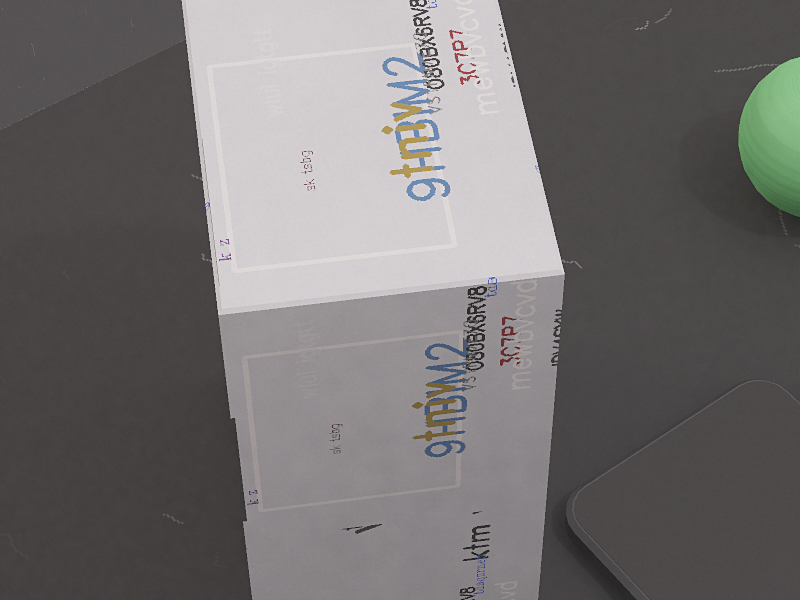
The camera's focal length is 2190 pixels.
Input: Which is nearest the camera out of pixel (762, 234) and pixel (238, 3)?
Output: Pixel (238, 3).
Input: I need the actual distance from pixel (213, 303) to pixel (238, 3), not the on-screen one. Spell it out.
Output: Fifteen centimetres.
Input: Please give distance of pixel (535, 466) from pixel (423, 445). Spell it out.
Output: Three centimetres.
